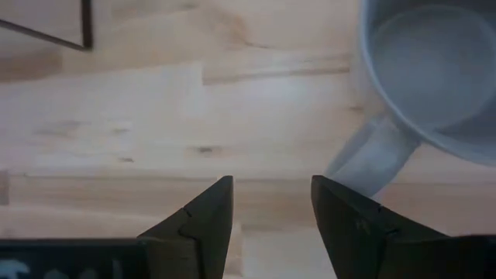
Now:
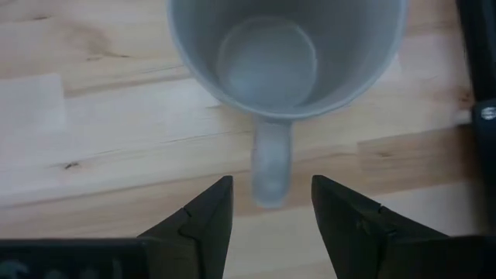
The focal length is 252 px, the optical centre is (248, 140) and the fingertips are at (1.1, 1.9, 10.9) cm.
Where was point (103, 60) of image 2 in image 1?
[243, 50]
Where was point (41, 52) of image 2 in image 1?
[187, 40]
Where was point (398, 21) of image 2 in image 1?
out of view
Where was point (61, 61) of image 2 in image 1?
[203, 50]
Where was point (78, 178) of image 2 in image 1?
[209, 163]
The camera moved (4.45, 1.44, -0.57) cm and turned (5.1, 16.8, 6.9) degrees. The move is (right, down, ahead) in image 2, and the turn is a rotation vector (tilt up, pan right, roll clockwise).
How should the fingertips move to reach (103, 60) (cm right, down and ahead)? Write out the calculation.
Same point in image 1: (243, 50)
Lens distortion: small
With the camera's turn undone = (243, 50) rotated by (-5.1, -16.8, -6.9) degrees = (158, 76)
Shift in x = 158 − 103 = 55 px
Pixels from centre = 158 − 248 = -90 px
Depth = (focal length × move right − pixels from centre × move ahead) ÷ shift = (252 × 4.45 − (-90) × (-0.57)) ÷ 55 = (1121.4 − 51.3) ÷ 55 = 1070.1 ÷ 55 = 19.5 cm
Right of the camera ≈ -11.4 cm
Down from the camera ≈ -6.3 cm
From the fingertips = (right, down, depth) − fingertips = (-11.4, -6.3, 19.5) − (1.1, 1.9, 10.9) = (-12.5, -8.2, 8.6) cm
Between the fingers? no
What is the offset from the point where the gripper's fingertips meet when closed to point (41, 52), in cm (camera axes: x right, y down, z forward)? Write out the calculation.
Same point in image 1: (187, 40)
Lens distortion: small
With the camera's turn undone = (187, 40) rotated by (-5.1, -16.8, -6.9) degrees = (92, 67)
Shift in x = 92 − 41 = 51 px
Pixels from centre = 92 − 248 = -156 px
Depth = (focal length × move right − pixels from centre × move ahead) ÷ shift = (252 × 4.45 − (-156) × (-0.57)) ÷ 51 = (1121.4 − 88.92) ÷ 51 = 1032.48 ÷ 51 = 20.2 cm
Right of the camera ≈ -16.9 cm
Down from the camera ≈ -7.2 cm
From the fingertips = (right, down, depth) − fingertips = (-16.9, -7.2, 20.2) − (1.1, 1.9, 10.9) = (-18.0, -9.1, 9.3) cm
Between the fingers? no
